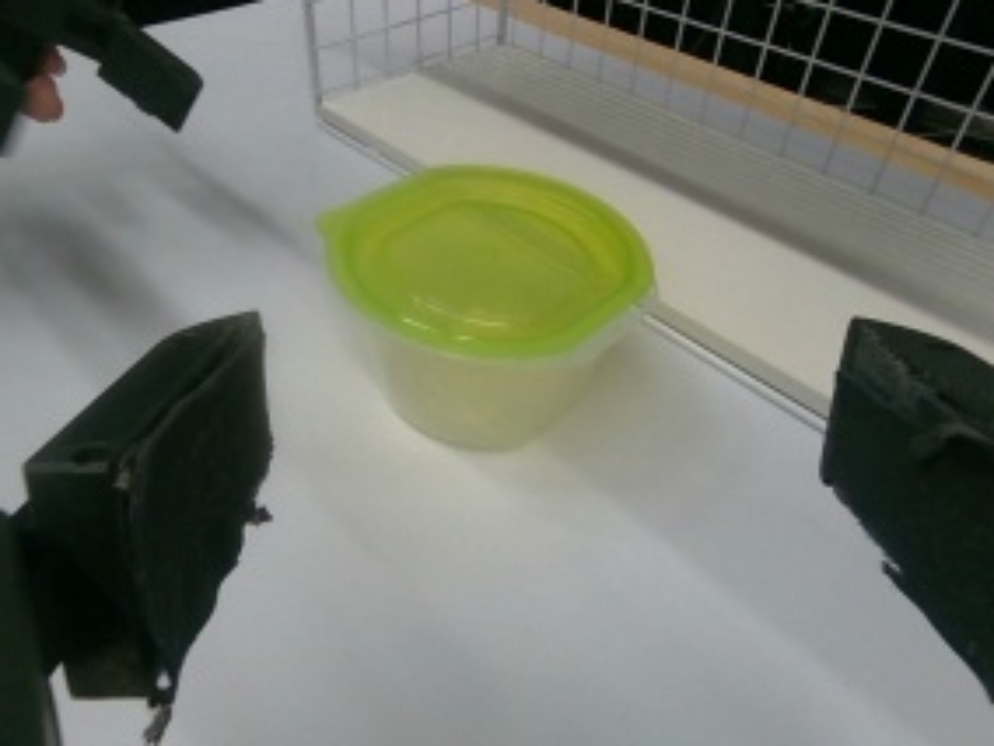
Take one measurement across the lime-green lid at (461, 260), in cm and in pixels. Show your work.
Physical size ≈ 10.4 cm
Endpoints: (330, 260), (649, 260)
Size in pixels = 649 - 330 = 319 px
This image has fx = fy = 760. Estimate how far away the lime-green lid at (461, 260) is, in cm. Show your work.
Depth = focal length × physical size / size in pixels = 760 × 10.4 / 319 = 24.8 cm
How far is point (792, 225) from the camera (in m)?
0.362
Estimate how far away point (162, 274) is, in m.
0.337
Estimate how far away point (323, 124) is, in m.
0.450
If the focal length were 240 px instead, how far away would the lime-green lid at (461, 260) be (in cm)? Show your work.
Depth = focal length × physical size / size in pixels = 240 × 10.4 / 319 = 7.8 cm
